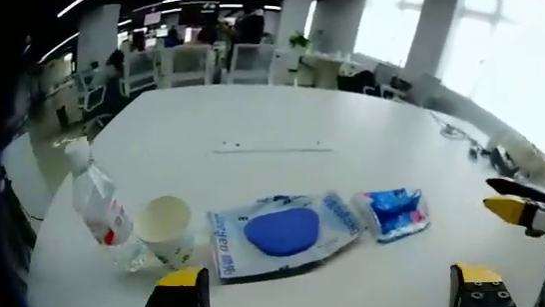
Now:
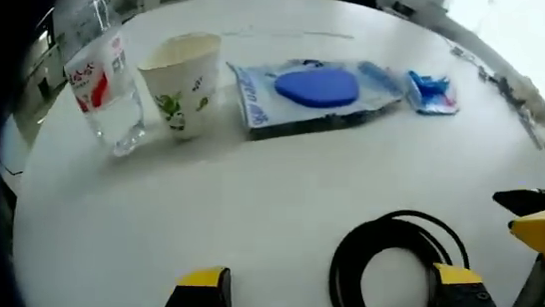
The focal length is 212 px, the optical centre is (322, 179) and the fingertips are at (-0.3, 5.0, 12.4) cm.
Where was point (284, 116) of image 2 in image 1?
[249, 267]
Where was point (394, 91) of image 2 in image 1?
[352, 229]
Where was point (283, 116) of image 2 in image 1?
[248, 267]
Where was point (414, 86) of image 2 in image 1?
[375, 218]
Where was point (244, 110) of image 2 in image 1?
[216, 261]
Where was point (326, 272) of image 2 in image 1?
out of view
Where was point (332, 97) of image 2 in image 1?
[292, 245]
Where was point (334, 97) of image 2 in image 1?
[294, 245]
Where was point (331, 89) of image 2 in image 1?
[292, 236]
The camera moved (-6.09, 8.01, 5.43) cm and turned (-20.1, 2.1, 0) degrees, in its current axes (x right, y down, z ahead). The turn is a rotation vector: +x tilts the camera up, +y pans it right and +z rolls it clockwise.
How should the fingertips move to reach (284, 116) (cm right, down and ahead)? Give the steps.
In image 1: (249, 267)
Lens distortion: too large to triangulate
Estimated depth ≈ 19.2 cm
Right of the camera ≈ -3.6 cm
Down from the camera ≈ -6.0 cm
From the fingertips = (right, down, depth) − fingertips = (-3.6, -6.0, 19.2) − (-0.3, 5.0, 12.4) = (-3.3, -11.0, 6.8) cm
Would the fingertips close on that exact spot? no
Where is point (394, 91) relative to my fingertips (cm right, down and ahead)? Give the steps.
In image 1: (352, 229)
Lens distortion: too large to triangulate
Estimated depth ≈ 25.3 cm
Right of the camera ≈ 9.5 cm
Down from the camera ≈ -11.7 cm
From the fingertips = (right, down, depth) − fingertips = (9.5, -11.7, 25.3) − (-0.3, 5.0, 12.4) = (9.8, -16.7, 12.9) cm
Would the fingertips close on that exact spot? no
